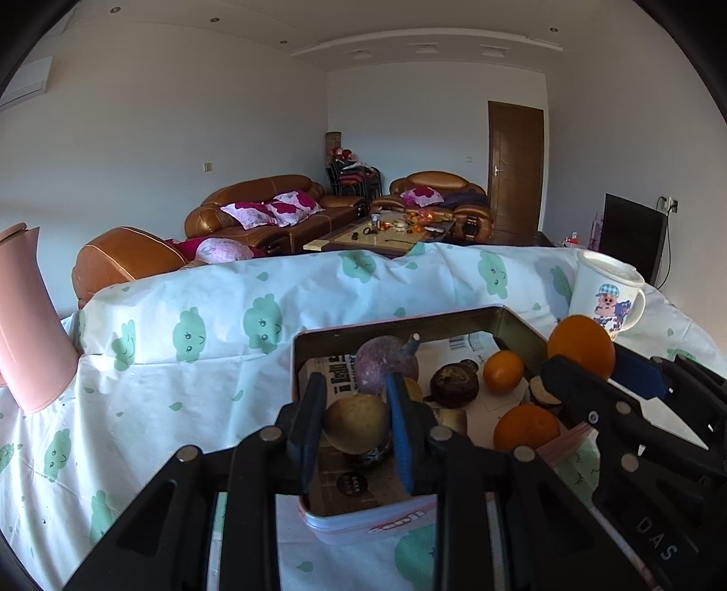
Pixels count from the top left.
What's the distance to the yellowish fruit at x=357, y=423 from the camera position? (in mm) Format: JSON
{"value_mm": 98}
Which is farther out, the tin box at x=514, y=318 or point x=181, y=455? Format: JSON
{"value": "tin box at x=514, y=318"}
Please give distance of point x=400, y=444 from the tin box at x=514, y=318. (in mm) Format: JSON
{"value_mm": 202}
distance camera point x=359, y=118
(in mm) Format: JSON
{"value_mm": 3771}
From where the camera stands, is point x=234, y=198 or point x=400, y=444 closer? Format: JSON
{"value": "point x=400, y=444"}
I'm trying to figure out if point x=243, y=84 or point x=289, y=132 is closer to the camera. Which? Format: JSON
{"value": "point x=243, y=84"}
what is distance between the yellowish fruit at x=357, y=423 and point x=234, y=198
(in mm) Format: JSON
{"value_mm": 2828}
